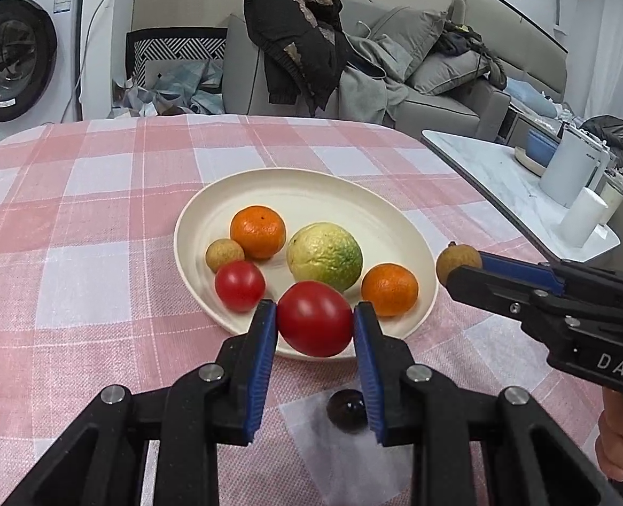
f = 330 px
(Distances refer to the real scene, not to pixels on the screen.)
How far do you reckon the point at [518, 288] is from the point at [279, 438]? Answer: ~15.8 cm.
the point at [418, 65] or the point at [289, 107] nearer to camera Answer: The point at [289, 107].
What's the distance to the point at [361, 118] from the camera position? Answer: ~120.9 cm.
